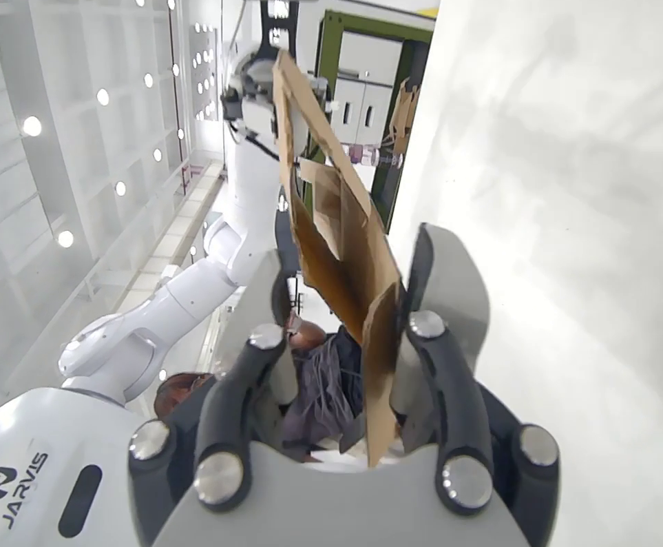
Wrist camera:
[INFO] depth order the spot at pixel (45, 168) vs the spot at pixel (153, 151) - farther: The spot at pixel (153, 151)
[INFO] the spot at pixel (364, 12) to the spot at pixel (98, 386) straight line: 1.0 m
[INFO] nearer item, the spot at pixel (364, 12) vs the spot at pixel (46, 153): The spot at pixel (364, 12)
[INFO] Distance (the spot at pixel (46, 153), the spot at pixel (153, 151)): 2.2 m
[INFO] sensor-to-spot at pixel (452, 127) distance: 0.5 m
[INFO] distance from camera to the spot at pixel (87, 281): 5.1 m
